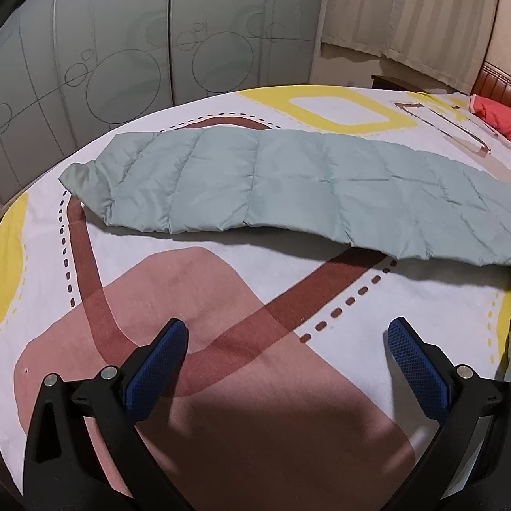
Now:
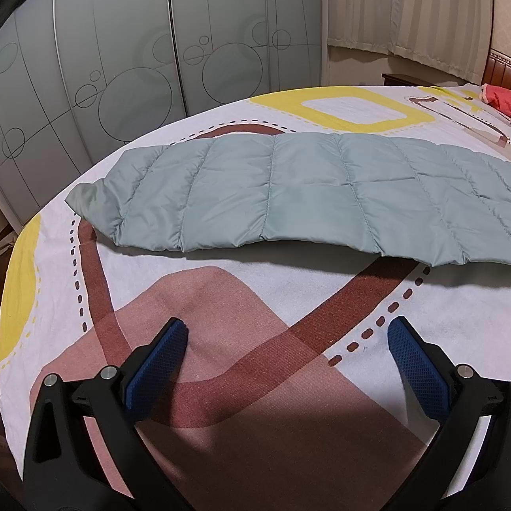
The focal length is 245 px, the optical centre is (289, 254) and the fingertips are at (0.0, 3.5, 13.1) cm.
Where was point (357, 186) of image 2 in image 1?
[333, 183]
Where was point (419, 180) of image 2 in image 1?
[392, 182]
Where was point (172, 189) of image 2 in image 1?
[162, 174]
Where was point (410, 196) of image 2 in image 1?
[382, 195]
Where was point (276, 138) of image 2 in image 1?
[262, 133]
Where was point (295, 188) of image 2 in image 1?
[277, 181]
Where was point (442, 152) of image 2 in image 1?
[419, 157]
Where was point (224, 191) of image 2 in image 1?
[211, 179]
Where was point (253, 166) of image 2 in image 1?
[239, 158]
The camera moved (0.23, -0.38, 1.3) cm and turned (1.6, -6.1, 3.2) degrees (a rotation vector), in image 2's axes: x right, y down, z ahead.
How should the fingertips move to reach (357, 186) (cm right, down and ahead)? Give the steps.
Match in image 1: (333, 183)
Lens distortion: small
With the camera's turn undone = (333, 183) rotated by (-1.6, 6.1, -3.2) degrees = (356, 186)
Disparity in x = 356 - 357 = -1 px, too small to triangulate
Estimated depth: about 14.5 cm
Right of the camera: about 4.2 cm
Down from the camera: about -4.2 cm
Offset = (right, down, depth) - fingertips = (4.2, -4.2, 14.5) - (0.0, 3.5, 13.1) = (4.2, -7.7, 1.4) cm
Between the fingers? no
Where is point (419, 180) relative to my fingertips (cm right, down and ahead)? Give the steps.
Match in image 1: (392, 182)
Lens distortion: too large to triangulate
Estimated depth: about 15.0 cm
Right of the camera: about 9.2 cm
Down from the camera: about -5.2 cm
Offset = (right, down, depth) - fingertips = (9.2, -5.2, 15.0) - (0.0, 3.5, 13.1) = (9.2, -8.7, 1.9) cm
Between the fingers? no
